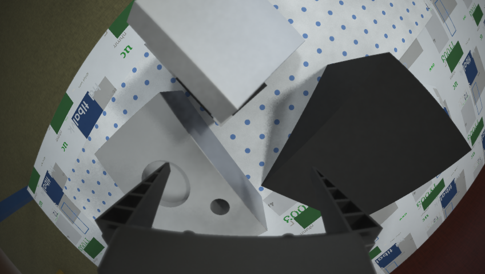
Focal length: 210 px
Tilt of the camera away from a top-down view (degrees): 13
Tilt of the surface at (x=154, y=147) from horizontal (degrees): 0
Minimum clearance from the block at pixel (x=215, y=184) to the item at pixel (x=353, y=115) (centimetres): 0.7
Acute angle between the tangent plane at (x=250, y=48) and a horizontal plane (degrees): 53
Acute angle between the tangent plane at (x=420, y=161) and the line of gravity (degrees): 55
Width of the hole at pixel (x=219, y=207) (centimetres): 1.7
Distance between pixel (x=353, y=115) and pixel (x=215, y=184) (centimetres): 12.0
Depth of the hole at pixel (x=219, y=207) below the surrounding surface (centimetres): 2.3
